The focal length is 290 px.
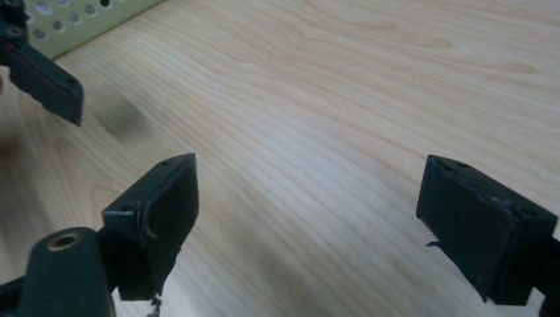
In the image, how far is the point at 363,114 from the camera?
16.9 centimetres

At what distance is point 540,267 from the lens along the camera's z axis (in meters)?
0.07

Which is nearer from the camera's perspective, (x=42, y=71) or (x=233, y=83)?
(x=42, y=71)

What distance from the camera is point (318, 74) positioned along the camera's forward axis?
0.20m

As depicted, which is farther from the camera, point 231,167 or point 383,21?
point 383,21

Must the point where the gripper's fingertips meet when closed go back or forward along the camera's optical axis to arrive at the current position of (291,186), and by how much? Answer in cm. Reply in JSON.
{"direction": "forward", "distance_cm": 3.6}

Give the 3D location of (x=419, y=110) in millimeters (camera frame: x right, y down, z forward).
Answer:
(80, -28, 165)

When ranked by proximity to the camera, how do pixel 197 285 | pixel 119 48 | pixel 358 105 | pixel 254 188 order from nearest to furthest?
pixel 197 285 < pixel 254 188 < pixel 358 105 < pixel 119 48

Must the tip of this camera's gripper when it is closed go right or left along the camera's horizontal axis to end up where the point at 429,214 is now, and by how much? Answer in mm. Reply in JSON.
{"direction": "right", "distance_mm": 39}

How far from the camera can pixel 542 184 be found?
0.13m

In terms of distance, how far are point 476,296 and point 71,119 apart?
8.02 inches

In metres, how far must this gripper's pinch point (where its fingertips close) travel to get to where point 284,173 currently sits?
0.04

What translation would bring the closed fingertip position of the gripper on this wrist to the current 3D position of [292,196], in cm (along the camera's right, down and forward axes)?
(-0.2, 1.3, 3.3)

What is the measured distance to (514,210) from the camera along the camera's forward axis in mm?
64

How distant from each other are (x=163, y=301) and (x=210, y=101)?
0.12 meters

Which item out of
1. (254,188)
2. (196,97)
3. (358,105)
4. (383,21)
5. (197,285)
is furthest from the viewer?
(383,21)

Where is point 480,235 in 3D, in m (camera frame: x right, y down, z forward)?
(0.051, 0.020, 0.072)

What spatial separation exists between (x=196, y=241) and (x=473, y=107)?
16.6 centimetres

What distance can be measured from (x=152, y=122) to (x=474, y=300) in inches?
7.67

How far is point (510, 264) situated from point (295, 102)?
0.14m

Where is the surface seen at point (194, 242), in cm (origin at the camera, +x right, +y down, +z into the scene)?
(-4.1, 4.0, 13.8)

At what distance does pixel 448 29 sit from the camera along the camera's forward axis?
20.4 centimetres

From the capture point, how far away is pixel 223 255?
132 millimetres

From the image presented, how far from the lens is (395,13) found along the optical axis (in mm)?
225

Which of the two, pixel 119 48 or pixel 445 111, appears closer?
pixel 445 111

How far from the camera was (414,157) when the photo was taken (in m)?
0.15

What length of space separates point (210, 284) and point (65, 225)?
91 millimetres
